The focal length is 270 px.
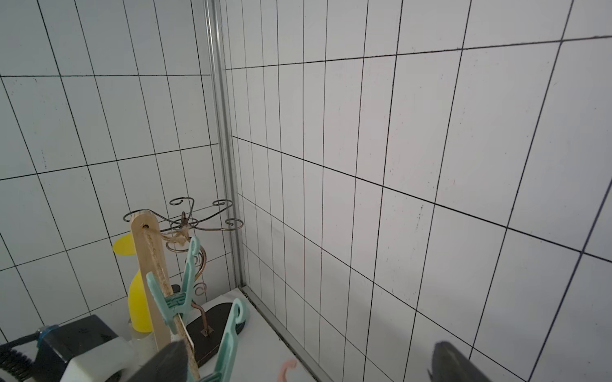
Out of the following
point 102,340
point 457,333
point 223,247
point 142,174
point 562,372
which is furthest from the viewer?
point 223,247

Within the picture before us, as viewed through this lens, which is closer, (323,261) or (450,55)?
(450,55)

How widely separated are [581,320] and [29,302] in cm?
92.7

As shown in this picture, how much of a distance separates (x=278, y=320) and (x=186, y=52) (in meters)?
0.70

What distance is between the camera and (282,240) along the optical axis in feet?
2.20

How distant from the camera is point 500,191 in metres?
0.28

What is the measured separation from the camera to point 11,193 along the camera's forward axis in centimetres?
53.5

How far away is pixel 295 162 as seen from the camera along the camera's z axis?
55.7cm

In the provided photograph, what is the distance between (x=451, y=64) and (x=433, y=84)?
2.5cm

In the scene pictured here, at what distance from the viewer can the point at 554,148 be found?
237mm

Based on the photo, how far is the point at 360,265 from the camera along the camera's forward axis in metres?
0.47

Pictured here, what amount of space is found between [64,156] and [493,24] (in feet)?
2.46

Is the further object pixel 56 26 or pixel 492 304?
pixel 56 26

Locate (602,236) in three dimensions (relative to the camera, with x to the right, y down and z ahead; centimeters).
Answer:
(24.5, 3.6, 22.3)

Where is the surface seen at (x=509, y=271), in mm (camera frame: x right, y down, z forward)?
(214, 79, 282)

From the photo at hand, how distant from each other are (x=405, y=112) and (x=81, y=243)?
2.386ft

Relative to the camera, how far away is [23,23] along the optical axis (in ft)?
1.63

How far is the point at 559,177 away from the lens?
23.7cm

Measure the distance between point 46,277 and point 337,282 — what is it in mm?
635

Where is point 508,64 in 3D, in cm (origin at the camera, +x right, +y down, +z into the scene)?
(18.5, -10.8, 25.2)

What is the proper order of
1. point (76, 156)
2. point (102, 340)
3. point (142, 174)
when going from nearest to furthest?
point (102, 340) → point (76, 156) → point (142, 174)

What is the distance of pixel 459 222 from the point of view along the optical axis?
1.034ft

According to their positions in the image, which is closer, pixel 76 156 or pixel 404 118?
pixel 404 118
